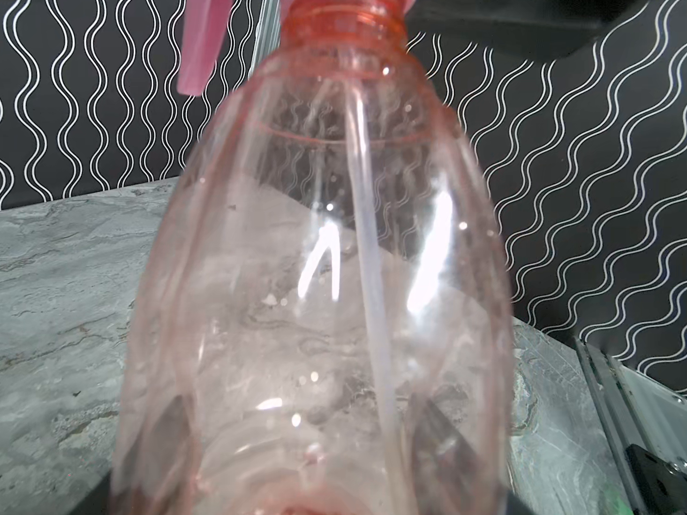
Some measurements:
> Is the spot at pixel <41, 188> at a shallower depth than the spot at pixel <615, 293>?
yes
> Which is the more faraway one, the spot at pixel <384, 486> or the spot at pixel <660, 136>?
the spot at pixel <660, 136>
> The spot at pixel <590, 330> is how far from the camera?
approx. 58.0 cm
